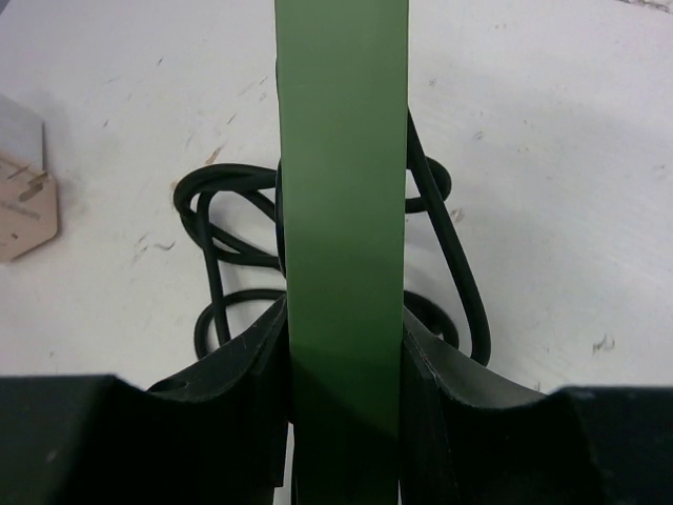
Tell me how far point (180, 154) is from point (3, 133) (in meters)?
0.130

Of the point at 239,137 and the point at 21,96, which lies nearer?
the point at 239,137

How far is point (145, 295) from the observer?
26.3 cm

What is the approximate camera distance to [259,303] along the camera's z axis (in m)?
0.238

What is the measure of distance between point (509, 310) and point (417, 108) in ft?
0.402

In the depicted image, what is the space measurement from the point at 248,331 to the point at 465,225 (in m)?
0.141

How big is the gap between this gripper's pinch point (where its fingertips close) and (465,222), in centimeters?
9.8

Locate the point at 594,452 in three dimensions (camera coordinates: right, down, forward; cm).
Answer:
(1.9, 1.5, 3.2)

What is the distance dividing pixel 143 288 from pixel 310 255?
0.207 metres

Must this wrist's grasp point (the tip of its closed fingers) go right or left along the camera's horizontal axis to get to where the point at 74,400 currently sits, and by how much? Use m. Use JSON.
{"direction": "left", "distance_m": 0.021}

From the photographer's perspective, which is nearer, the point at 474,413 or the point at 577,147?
the point at 474,413

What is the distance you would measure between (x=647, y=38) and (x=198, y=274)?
0.276 m

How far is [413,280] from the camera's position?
0.705ft

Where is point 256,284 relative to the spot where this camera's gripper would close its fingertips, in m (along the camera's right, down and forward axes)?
(-0.050, -0.003, 0.092)

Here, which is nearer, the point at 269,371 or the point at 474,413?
the point at 474,413

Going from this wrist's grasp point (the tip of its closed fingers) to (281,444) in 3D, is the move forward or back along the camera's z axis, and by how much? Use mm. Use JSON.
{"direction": "back", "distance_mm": 38}

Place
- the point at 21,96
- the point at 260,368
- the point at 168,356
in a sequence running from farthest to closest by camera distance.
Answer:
the point at 21,96
the point at 168,356
the point at 260,368

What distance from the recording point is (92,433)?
0.035 m

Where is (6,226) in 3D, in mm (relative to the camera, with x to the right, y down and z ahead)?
(-219, -21, 265)

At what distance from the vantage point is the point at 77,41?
34.1 cm

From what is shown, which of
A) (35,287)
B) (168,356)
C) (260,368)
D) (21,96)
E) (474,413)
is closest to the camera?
(474,413)

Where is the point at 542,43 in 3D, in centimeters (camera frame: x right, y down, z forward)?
(10.7, -11.7, 22.2)

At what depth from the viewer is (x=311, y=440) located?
0.111m

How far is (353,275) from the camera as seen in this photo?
10.0cm

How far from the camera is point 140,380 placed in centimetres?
25.1

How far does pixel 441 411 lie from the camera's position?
0.066m

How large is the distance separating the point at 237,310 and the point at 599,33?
0.812ft
